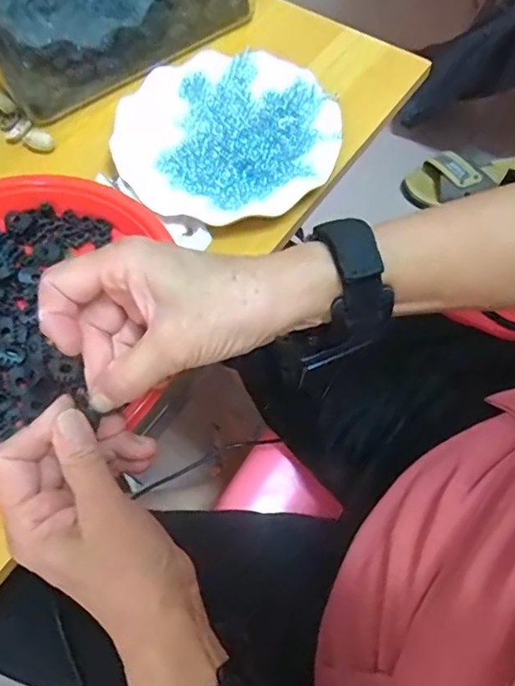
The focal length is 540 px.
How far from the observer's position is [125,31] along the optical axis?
0.484 metres

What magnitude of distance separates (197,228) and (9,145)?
0.657 feet

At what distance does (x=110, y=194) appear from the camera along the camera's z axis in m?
0.412

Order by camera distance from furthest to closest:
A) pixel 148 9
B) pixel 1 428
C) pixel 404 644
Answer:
pixel 148 9 → pixel 1 428 → pixel 404 644

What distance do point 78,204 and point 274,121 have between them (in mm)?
174

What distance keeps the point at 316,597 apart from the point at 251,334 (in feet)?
0.958

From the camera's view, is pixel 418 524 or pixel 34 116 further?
pixel 34 116

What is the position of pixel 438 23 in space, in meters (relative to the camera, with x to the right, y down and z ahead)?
(0.416, -0.735, 1.238)

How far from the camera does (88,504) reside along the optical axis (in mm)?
256

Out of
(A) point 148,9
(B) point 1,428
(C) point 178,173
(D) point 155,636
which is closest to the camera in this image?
(D) point 155,636

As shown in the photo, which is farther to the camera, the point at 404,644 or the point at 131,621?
the point at 404,644

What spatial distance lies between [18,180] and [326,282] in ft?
0.931

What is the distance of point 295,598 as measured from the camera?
446mm

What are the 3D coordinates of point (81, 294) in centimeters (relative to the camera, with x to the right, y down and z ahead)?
(-8.7, -2.4, 26.8)

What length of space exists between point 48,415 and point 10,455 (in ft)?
0.084

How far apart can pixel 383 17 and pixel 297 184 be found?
1143 mm

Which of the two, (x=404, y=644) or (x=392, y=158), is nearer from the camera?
(x=404, y=644)

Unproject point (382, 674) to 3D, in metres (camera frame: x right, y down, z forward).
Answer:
(0.070, 0.186, 0.300)

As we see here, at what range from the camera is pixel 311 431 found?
0.484m

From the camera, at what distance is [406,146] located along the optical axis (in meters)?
1.093

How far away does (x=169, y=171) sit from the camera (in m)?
0.437

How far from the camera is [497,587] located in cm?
25.8

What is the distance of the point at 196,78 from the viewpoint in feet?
1.547
